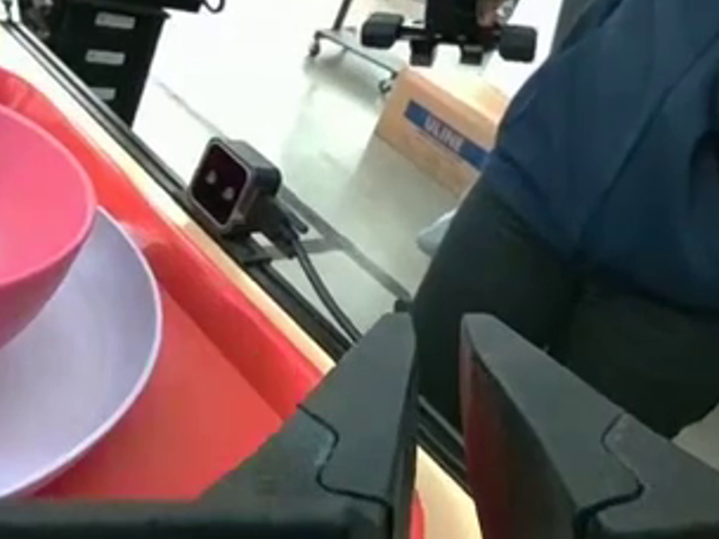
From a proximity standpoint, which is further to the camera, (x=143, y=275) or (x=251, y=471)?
(x=143, y=275)

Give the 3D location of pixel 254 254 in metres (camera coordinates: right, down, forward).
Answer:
(-0.065, -0.010, 0.483)

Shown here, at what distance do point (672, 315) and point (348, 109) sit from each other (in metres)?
2.931

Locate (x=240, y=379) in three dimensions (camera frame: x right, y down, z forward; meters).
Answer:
(-0.058, 0.053, 0.379)

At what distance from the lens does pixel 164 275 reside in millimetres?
425

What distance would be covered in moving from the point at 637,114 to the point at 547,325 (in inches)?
7.97

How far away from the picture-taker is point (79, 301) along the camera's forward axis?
35.6 centimetres

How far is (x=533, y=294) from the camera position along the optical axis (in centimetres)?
66.8

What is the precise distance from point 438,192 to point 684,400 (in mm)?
2397

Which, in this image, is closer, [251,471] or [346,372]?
[251,471]

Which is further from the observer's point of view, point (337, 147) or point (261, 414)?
point (337, 147)

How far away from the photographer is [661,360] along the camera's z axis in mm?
619

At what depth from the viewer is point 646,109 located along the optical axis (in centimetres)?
56.2

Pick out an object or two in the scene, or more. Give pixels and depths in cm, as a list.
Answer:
- person [620,74]: 58.0 cm

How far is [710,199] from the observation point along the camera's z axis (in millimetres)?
551

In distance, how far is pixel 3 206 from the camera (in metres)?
0.322

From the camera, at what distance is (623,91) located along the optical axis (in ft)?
1.899

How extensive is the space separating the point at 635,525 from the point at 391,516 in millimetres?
19
